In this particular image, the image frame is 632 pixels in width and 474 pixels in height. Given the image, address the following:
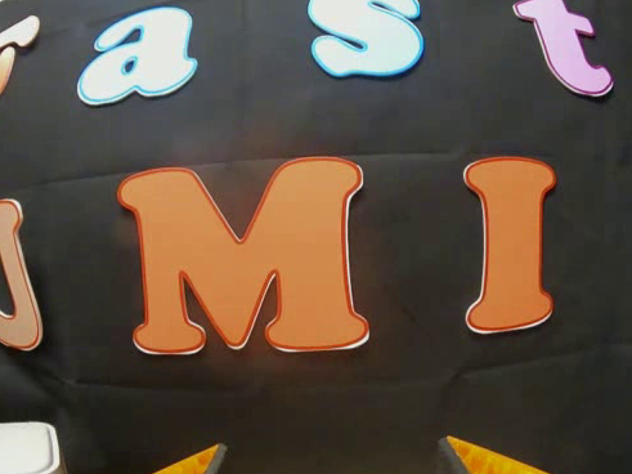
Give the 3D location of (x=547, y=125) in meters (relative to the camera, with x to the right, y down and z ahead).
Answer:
(0.415, -0.235, 0.654)

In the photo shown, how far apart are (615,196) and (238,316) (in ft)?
2.409

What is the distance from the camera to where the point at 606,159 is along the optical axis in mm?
662

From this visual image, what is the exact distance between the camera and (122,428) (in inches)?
21.83

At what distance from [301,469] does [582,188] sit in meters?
0.765

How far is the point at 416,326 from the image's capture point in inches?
25.59

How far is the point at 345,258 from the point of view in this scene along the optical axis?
63.1 centimetres

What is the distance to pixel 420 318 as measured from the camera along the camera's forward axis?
0.650 meters

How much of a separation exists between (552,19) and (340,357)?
85.6 centimetres

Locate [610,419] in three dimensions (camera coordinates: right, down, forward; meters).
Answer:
(0.646, 0.435, 0.665)

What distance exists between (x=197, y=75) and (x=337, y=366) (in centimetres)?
58.9

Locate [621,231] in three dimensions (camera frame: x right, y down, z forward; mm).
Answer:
(594, -25, 664)

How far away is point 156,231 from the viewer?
58.9 cm

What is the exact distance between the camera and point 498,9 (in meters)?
0.649

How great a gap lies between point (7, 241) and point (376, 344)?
0.617 m

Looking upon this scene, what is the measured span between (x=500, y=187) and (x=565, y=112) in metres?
0.240

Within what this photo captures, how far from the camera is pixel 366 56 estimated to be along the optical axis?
0.643 meters

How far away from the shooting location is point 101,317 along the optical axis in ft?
1.854
